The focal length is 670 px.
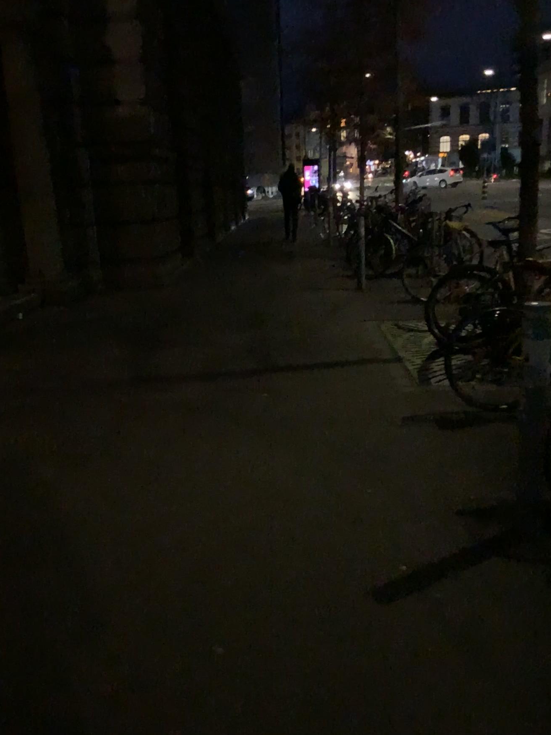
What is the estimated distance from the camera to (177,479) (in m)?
3.30

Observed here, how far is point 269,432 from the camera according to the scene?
389 centimetres

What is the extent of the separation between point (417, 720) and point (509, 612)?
61cm

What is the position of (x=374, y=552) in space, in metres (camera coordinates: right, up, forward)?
(0.39, -0.73, 2.66)

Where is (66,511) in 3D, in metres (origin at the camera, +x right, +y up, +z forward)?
(-0.94, -0.65, 3.02)

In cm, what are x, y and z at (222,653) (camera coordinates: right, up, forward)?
(-17, -90, 209)

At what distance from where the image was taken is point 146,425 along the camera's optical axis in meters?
4.01

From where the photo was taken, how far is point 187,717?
6.08 ft

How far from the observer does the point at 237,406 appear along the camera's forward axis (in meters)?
4.31

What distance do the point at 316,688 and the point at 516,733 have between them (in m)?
0.54

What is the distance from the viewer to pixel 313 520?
2.90m

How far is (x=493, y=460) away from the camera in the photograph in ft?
11.5

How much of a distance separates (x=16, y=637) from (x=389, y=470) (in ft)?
6.25

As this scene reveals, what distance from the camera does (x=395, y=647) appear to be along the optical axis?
211 centimetres

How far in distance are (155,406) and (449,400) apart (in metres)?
1.93

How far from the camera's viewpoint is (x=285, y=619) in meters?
2.26

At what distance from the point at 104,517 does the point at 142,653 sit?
948 millimetres

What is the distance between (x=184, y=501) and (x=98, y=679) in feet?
3.72
